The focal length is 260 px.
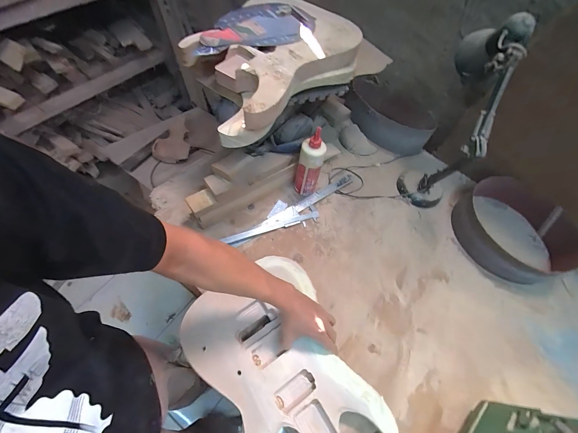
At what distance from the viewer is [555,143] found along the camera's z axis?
64.9 centimetres

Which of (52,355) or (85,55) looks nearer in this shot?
(52,355)

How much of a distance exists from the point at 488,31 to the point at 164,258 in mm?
846

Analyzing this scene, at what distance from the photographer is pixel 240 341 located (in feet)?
1.77

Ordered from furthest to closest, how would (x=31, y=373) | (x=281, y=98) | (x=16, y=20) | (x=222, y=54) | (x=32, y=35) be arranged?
(x=32, y=35)
(x=16, y=20)
(x=222, y=54)
(x=281, y=98)
(x=31, y=373)

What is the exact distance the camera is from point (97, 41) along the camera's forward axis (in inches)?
46.76

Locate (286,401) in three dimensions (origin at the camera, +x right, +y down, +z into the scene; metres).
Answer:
(-0.005, 0.366, 0.505)

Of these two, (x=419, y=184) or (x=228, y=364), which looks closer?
(x=228, y=364)

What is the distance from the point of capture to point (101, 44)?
1196 millimetres

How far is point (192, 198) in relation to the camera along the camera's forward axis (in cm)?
65.3

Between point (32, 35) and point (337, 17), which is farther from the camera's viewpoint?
point (32, 35)

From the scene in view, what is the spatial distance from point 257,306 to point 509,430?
50.7 cm

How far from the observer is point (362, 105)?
89.9 centimetres

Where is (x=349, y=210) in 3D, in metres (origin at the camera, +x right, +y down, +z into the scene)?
(0.187, -0.017, 0.786)

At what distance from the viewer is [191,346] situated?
0.53 m

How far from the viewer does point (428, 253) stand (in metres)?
0.73

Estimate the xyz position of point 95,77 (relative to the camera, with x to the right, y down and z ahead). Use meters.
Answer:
(-0.917, -0.661, 1.213)

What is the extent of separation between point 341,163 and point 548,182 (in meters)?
0.61

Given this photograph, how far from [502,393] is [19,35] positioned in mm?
1845

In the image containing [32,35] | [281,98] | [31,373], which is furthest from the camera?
[32,35]

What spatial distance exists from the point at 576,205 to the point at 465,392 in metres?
0.70

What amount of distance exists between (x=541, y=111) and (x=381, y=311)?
60.4 cm

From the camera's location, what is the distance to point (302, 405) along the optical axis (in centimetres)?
49.1
